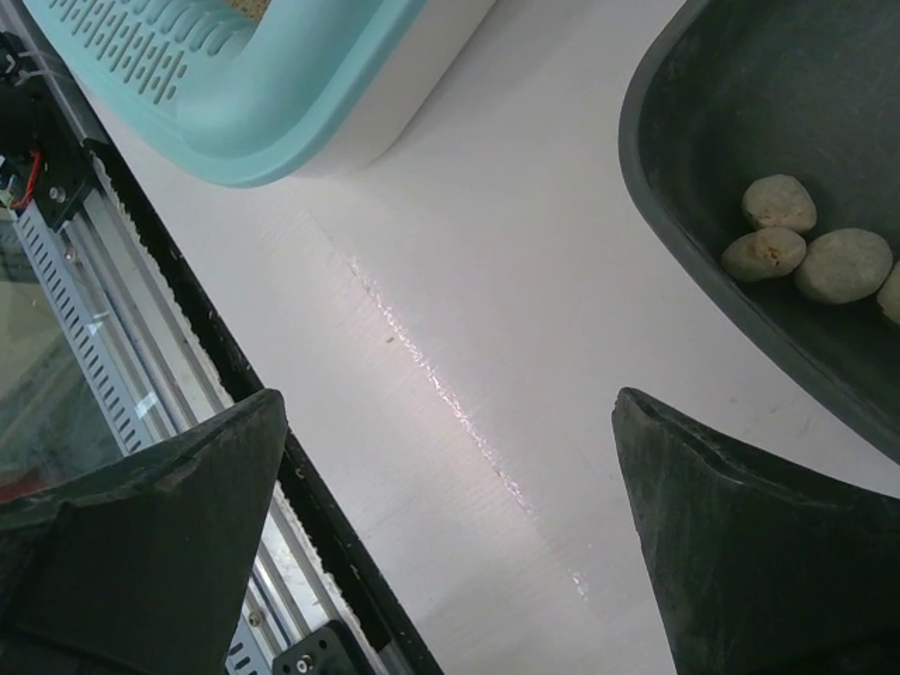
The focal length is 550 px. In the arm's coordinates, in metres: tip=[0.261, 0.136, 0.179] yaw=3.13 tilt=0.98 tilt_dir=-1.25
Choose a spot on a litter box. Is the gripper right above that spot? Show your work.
Litter box: pixel (251, 92)
Going straight down, the gripper lands at: (584, 371)
Offset right in the picture ≈ -0.125 m
Offset up in the picture ≈ 0.131 m
Picture right, in the arm's axes = (cos(yaw), sin(yaw)) = (cos(3.13), sin(3.13)) = (-1.000, 0.012)
Picture up, in the arm's axes = (-sin(yaw), cos(yaw)) = (-0.012, -1.000)
Move = offset right · picture right + offset up · picture up = -0.125 · (-1.000, 0.012) + 0.131 · (-0.012, -1.000) = (0.123, -0.133) m
Goal = tip + move = (0.261, 0.136) + (0.123, -0.133) = (0.384, 0.003) m
Length of the move = √(0.123² + (-0.133)²) = 0.181 m
Lined up (within 0.02 m)? 0.181 ≥ 0.02, so no
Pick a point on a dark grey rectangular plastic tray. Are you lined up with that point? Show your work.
Dark grey rectangular plastic tray: pixel (751, 90)
Going straight down, the gripper lands at: (584, 371)
Offset right in the picture ≈ 0.082 m
Offset up in the picture ≈ 0.137 m
Picture right, in the arm's axes = (cos(yaw), sin(yaw)) = (cos(3.13), sin(3.13)) = (-1.000, 0.012)
Picture up, in the arm's axes = (-sin(yaw), cos(yaw)) = (-0.012, -1.000)
Move = offset right · picture right + offset up · picture up = 0.082 · (-1.000, 0.012) + 0.137 · (-0.012, -1.000) = (-0.084, -0.136) m
Goal = tip + move = (0.261, 0.136) + (-0.084, -0.136) = (0.177, 0.000) m
Length of the move = √((-0.084)² + (-0.136)²) = 0.160 m
Lined up (within 0.02 m)? 0.160 ≥ 0.02, so no
